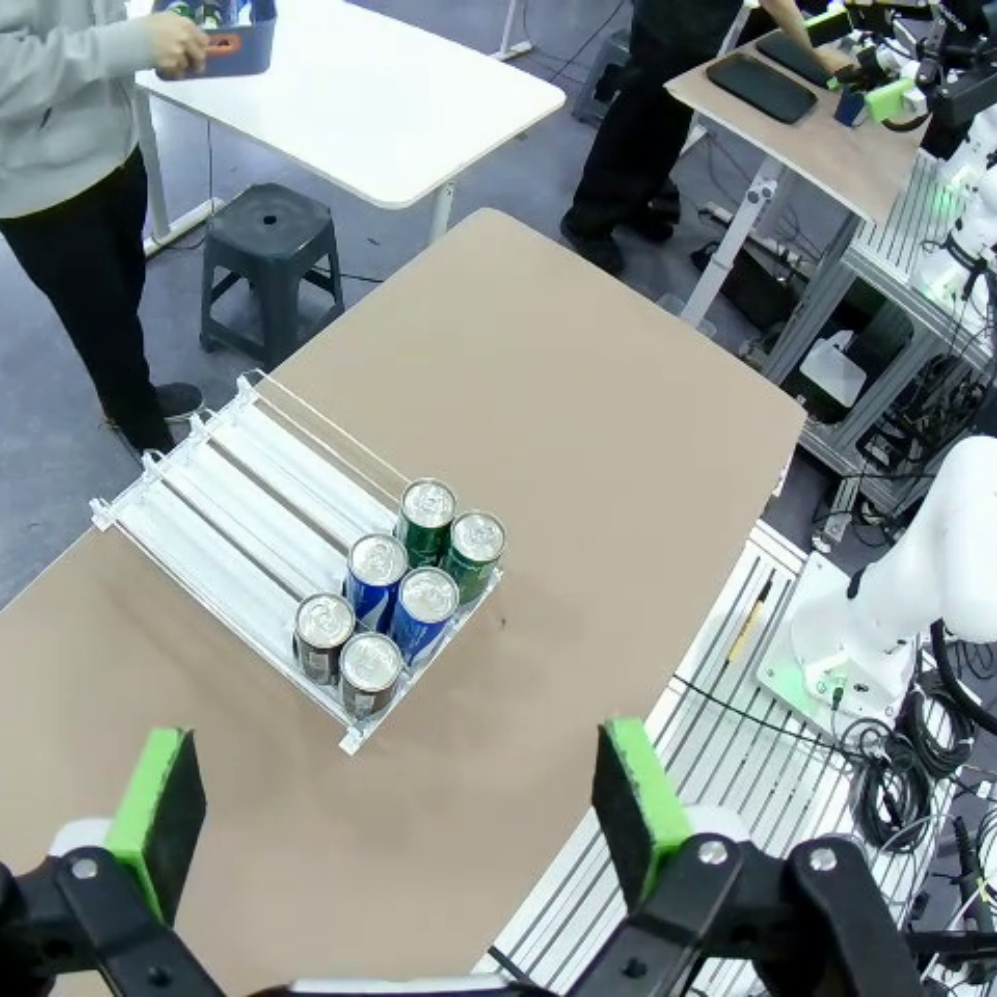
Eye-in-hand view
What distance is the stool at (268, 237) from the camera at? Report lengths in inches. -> 67.0 in
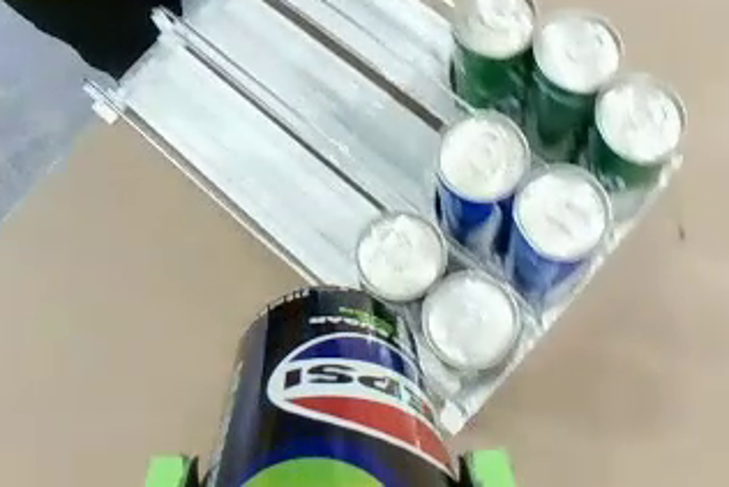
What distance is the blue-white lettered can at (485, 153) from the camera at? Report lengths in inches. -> 17.5 in
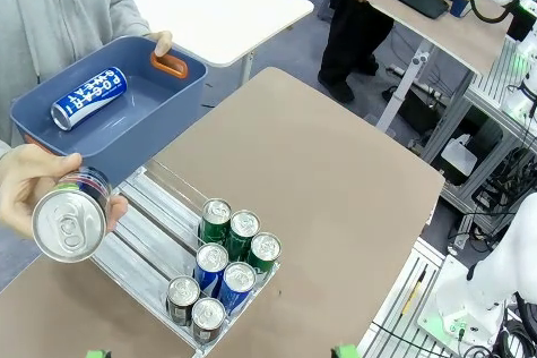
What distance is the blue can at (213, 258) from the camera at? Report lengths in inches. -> 25.4 in
